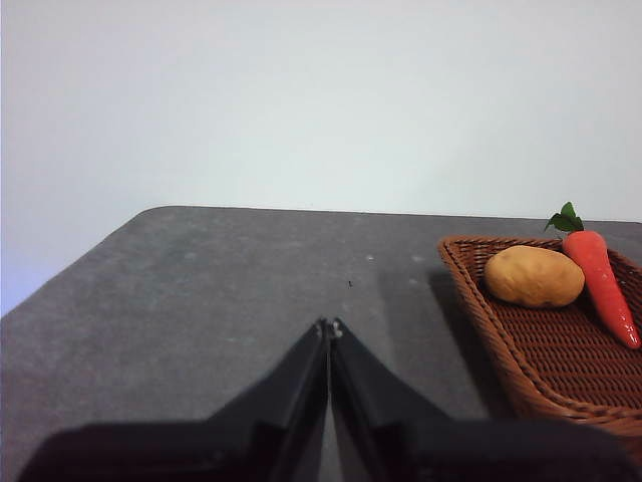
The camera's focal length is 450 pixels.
Operator: Measure the width of the potato from the image.
Robot: Maybe 60 millimeters.
Operator: Now determine: the carrot or the basket, which is farther from the camera?
Robot: Probably the carrot.
Operator: How far is the potato from me, looking through this camera?
Robot: 453 millimeters from the camera.
